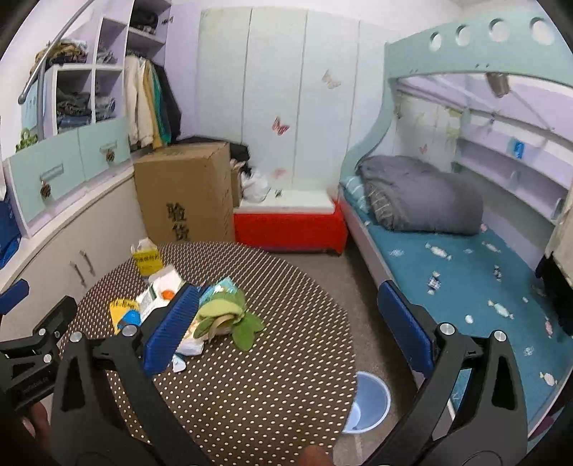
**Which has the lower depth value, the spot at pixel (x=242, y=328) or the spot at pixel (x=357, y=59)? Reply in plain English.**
Closer: the spot at pixel (x=242, y=328)

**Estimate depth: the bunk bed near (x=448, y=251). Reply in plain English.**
Around 1004mm.

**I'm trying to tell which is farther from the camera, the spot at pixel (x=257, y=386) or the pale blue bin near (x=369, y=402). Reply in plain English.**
The farther one is the pale blue bin near (x=369, y=402).

